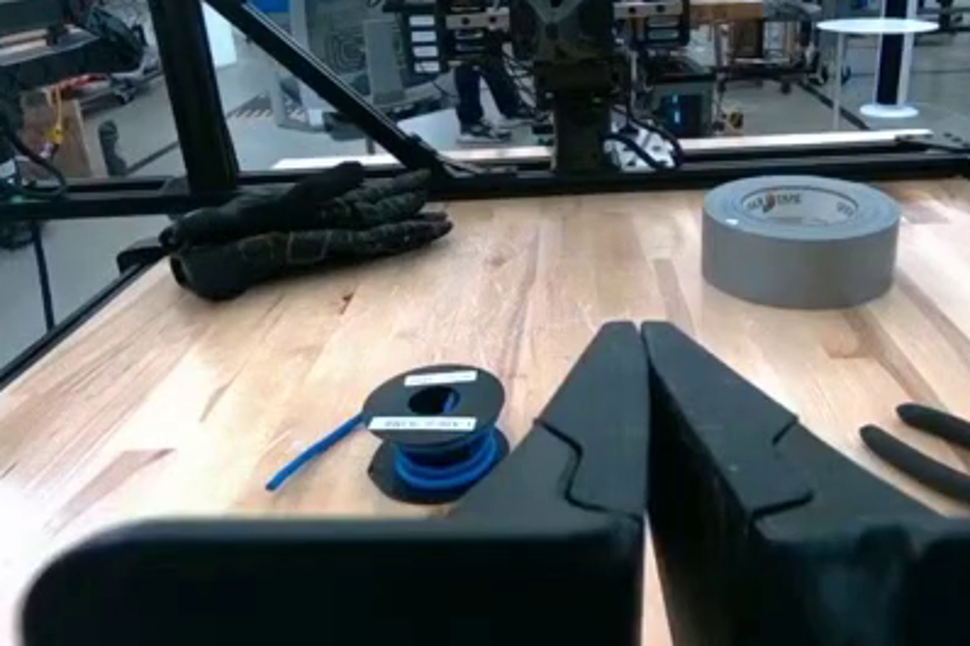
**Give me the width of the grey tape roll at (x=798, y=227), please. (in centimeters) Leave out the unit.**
12.5

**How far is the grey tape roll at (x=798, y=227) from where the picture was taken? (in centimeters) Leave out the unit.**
51.3

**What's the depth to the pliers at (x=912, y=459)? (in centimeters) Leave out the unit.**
36.0

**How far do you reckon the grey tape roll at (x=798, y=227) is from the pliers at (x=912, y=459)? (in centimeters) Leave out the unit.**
18.7

